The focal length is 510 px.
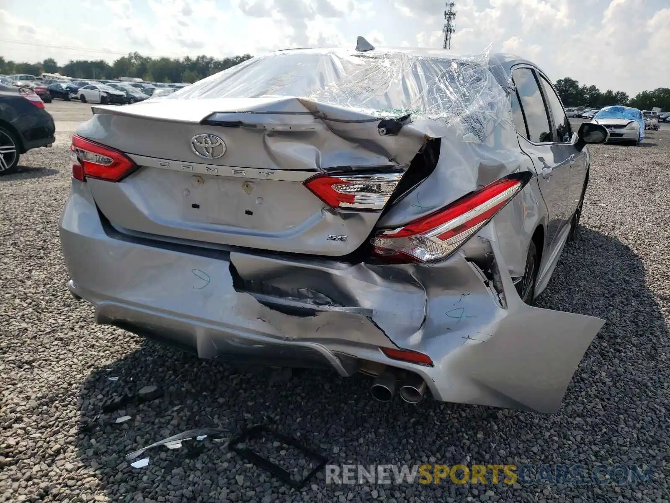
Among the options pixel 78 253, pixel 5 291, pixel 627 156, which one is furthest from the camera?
pixel 627 156

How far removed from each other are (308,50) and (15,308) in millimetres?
2514

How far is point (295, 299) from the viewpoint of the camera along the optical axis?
76.0 inches

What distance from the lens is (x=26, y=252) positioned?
4441mm

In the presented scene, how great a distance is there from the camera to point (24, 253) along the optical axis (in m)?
4.41

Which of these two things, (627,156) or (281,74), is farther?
(627,156)

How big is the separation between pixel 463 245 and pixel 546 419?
1.17 metres

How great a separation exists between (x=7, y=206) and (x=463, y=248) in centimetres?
600

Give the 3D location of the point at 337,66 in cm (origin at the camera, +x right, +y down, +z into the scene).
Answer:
(1, -103, 284)

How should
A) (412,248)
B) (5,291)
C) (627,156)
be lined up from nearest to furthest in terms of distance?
1. (412,248)
2. (5,291)
3. (627,156)

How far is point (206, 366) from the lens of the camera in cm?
276

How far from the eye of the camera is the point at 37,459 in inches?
81.2

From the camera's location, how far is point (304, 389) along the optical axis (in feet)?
8.45

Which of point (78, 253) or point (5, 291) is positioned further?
point (5, 291)

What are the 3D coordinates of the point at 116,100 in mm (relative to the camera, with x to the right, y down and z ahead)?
(-16013, -11018, 37531)

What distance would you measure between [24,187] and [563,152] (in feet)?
22.6

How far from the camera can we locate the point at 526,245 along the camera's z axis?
96.3 inches

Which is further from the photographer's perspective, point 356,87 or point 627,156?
point 627,156

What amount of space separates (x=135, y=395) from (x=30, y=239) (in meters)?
3.10

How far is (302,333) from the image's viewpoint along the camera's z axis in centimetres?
193

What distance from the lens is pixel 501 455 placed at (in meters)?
2.20

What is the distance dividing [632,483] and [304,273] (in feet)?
5.18

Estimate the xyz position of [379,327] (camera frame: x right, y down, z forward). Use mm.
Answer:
(160, 271, 1839)
